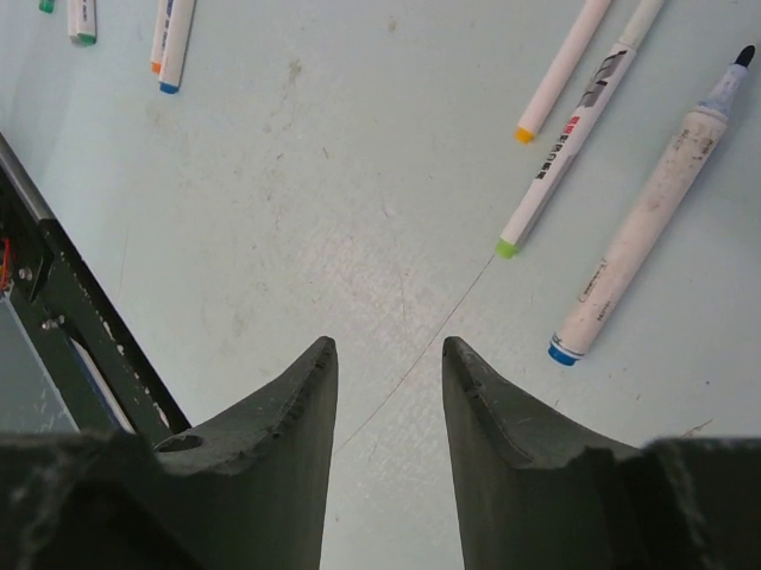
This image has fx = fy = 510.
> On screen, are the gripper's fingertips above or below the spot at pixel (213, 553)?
In the picture, the gripper's fingertips are above the spot at pixel (213, 553).
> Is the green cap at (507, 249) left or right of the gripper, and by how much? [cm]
It comes to 5.5 centimeters right.
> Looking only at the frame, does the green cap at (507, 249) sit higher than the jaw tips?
Yes.
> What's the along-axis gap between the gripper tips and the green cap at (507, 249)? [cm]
8.3 centimeters from the fingertips.
